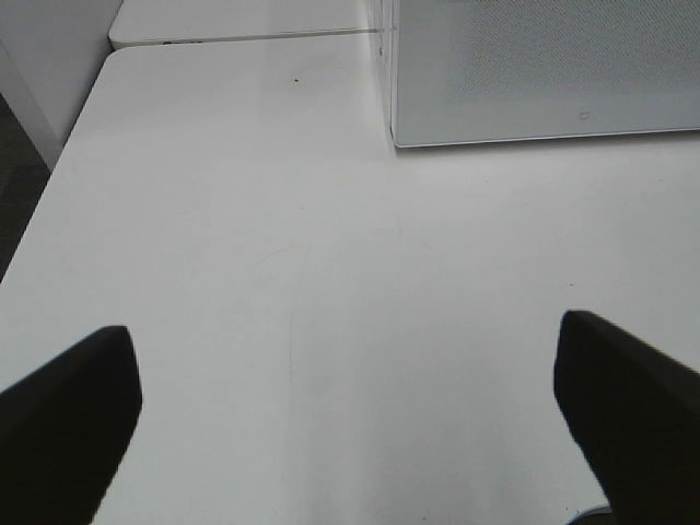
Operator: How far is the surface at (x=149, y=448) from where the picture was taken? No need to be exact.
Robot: 36 cm
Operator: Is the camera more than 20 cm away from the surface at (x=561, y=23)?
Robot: Yes
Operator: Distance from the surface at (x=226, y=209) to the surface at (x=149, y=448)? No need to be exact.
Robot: 22 cm
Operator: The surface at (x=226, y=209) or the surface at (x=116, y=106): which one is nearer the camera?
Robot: The surface at (x=226, y=209)
